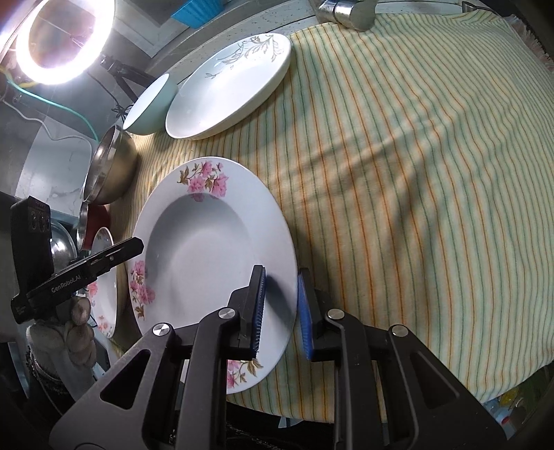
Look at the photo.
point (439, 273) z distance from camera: 10.4 cm.
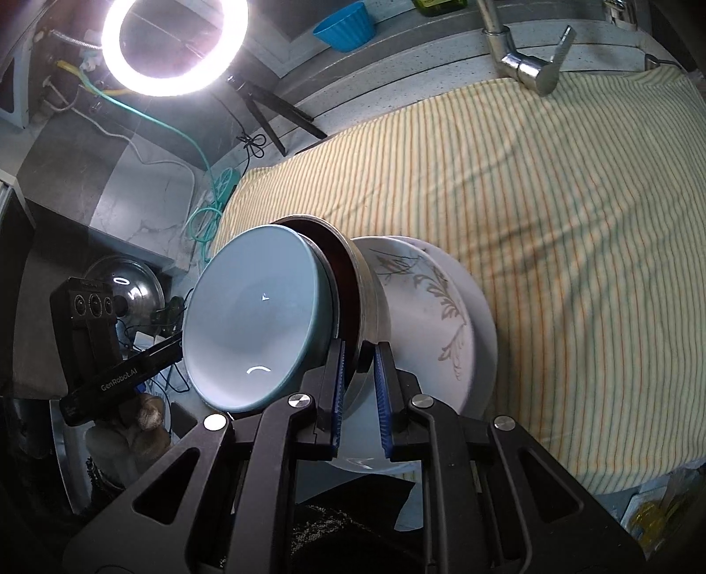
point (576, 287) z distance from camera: 15.6 cm.
